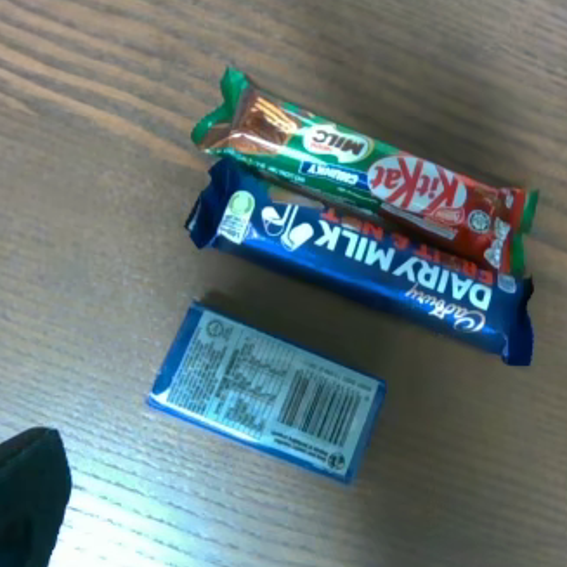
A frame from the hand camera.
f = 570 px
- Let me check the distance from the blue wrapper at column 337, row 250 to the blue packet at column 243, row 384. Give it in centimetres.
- 6.1 cm
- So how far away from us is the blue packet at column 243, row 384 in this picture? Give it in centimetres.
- 19.5 cm
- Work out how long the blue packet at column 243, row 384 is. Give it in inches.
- 3.0 in
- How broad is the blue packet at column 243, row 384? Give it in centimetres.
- 3.7 cm
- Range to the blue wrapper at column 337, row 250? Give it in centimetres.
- 21.5 cm
